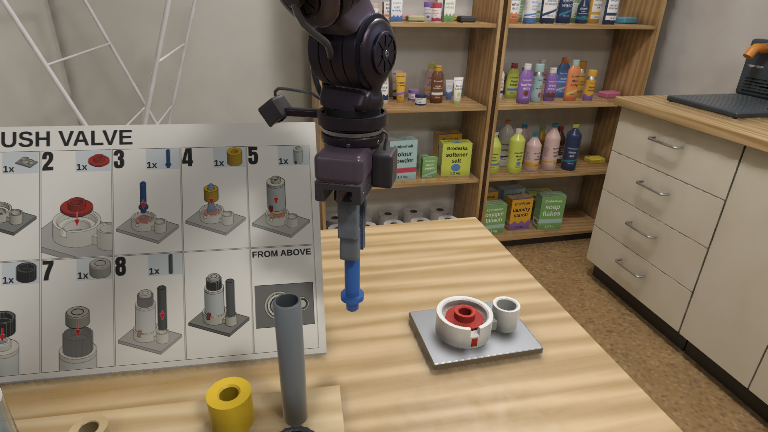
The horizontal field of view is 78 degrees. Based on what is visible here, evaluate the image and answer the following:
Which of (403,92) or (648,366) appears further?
(403,92)

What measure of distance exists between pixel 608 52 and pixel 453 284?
7.592 ft

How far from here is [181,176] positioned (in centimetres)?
59.4

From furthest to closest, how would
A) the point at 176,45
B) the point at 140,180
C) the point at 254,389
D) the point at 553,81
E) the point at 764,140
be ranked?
1. the point at 553,81
2. the point at 176,45
3. the point at 764,140
4. the point at 140,180
5. the point at 254,389

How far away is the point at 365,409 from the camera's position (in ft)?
1.73

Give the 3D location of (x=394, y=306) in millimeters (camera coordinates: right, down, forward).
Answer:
(16, 135, 704)

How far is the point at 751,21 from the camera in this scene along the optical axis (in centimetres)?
201.2

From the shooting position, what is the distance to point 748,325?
1525 millimetres

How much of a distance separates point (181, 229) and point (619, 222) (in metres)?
1.95

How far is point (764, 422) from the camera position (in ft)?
5.08

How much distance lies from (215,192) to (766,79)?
7.085 ft

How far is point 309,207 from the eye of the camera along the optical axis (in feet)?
2.02

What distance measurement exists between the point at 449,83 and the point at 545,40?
0.58m

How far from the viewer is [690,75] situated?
2.32m

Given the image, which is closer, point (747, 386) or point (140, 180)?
point (140, 180)

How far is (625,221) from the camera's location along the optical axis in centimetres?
202.6

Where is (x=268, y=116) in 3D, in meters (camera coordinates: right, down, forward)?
(-0.119, -0.103, 0.488)

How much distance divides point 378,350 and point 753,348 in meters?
1.51

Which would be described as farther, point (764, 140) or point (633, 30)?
point (633, 30)

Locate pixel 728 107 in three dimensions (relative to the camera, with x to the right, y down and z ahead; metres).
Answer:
(1.232, -0.388, 1.691)

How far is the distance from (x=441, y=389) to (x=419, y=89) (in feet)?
6.61

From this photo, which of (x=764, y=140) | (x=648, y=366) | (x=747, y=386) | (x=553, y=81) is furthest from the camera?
(x=553, y=81)

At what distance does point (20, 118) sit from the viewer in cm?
160.5
